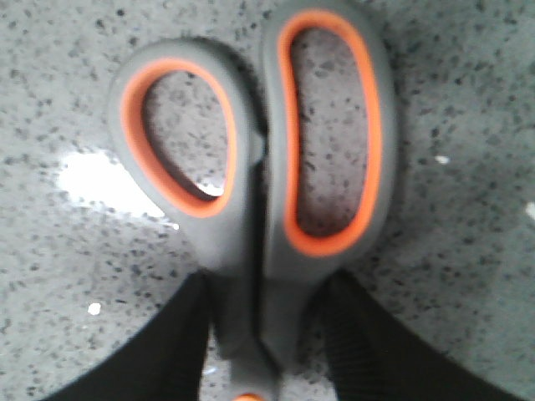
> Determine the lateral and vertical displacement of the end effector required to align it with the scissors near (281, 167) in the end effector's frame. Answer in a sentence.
You'd move 0.2 cm right and 3.8 cm up.
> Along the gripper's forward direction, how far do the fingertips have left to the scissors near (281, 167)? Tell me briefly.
0.8 cm in the pointing direction.
